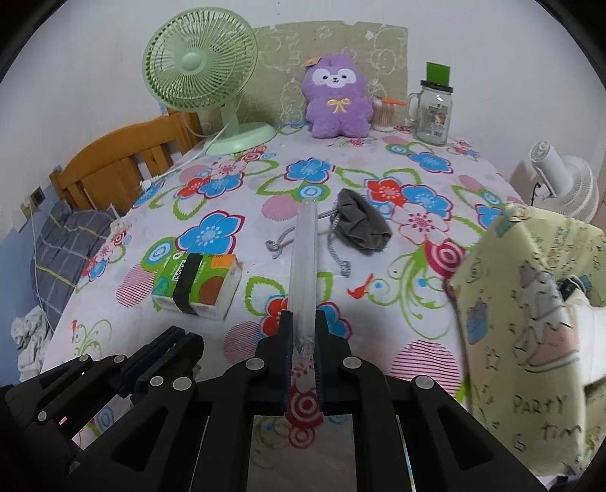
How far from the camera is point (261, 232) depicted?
0.251 metres

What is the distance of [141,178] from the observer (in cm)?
67.1

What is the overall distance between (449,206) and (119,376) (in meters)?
0.360

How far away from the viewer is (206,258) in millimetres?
197

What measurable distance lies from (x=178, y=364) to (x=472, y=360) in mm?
189

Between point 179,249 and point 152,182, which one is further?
point 152,182

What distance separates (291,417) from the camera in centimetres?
12.8

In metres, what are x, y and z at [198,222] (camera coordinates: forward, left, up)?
(0.279, 0.133, 0.048)

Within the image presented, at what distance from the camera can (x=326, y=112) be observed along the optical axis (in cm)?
39.7

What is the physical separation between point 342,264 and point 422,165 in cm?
26.5

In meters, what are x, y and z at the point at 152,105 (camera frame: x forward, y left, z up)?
(0.480, 0.449, 0.466)

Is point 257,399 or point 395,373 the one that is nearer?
point 257,399

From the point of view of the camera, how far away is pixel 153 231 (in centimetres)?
28.0

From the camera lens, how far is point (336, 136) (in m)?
0.438

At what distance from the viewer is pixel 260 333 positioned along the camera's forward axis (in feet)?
0.567

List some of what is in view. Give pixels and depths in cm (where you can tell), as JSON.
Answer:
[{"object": "yellow patterned bag", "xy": [523, 322]}, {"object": "floral tablecloth", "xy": [379, 314], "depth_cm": 17.3}, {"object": "white fan", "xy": [557, 182]}, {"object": "clear plastic pack", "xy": [303, 257]}, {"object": "grey drawstring pouch", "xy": [360, 223], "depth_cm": 19.1}]

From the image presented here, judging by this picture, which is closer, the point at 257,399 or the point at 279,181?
the point at 257,399

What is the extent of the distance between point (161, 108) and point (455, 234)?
77.5cm
